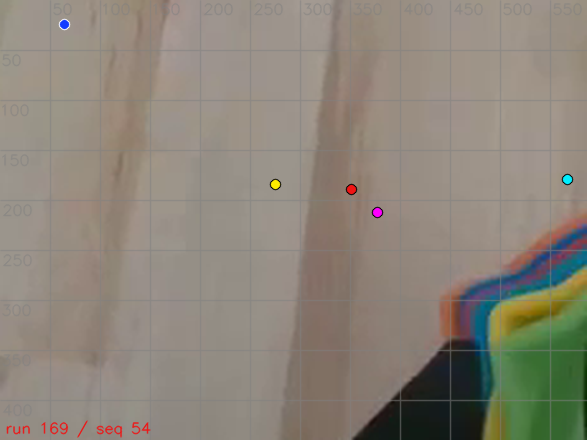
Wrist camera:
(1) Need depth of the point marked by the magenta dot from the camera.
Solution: 19.8 cm.
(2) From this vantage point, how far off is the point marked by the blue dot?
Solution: 23.5 cm.
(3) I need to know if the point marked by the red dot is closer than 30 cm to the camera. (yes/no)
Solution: Yes.
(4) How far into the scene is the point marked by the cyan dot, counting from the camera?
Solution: 18.7 cm.
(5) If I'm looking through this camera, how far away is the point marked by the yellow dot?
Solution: 20.7 cm.
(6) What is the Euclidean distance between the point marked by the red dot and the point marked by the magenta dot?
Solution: 0.9 cm.
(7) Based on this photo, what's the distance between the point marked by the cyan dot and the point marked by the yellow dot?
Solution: 7.1 cm.
